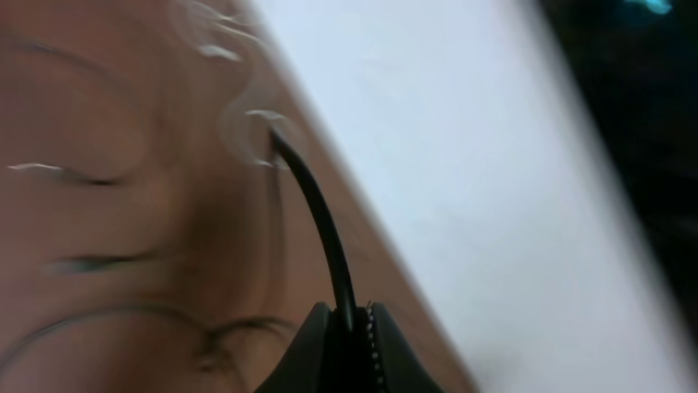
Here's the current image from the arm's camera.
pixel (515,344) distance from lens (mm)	677
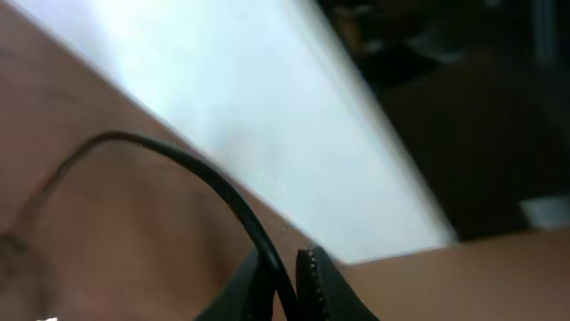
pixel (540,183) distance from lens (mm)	838
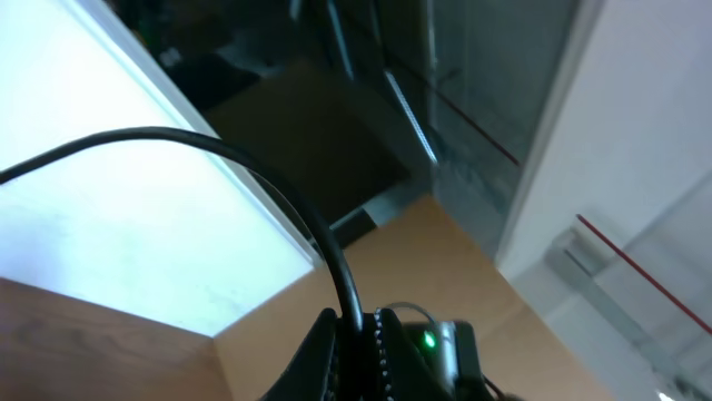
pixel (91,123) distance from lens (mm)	461
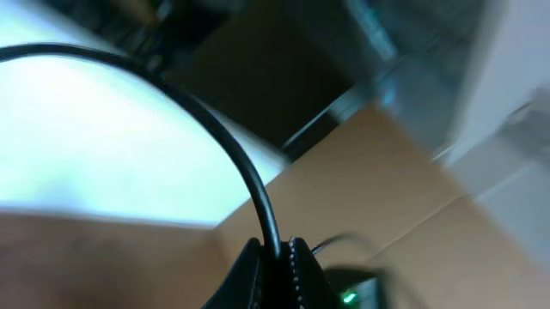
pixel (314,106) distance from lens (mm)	1016
